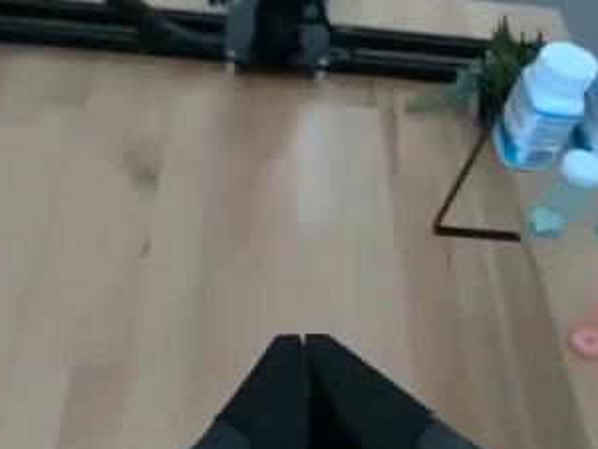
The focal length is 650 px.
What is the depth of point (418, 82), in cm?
78.9
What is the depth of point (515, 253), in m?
0.637
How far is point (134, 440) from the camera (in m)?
0.493
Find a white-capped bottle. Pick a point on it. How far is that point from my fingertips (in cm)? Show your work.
Where the fingertips would meet: at (293, 368), depth ≈ 10.9 cm
White-capped bottle: at (541, 114), depth ≈ 45.2 cm
Forward = object depth - fingertip depth = 45.2 - 10.9 = 34.3 cm
Right of the fingertips ≈ 20.7 cm
Down from the fingertips ≈ -11.9 cm
Straight-line distance = √(forward² + right² + down²) = √(34.3² + 20.7² + (-11.9)²) = 41.8 cm
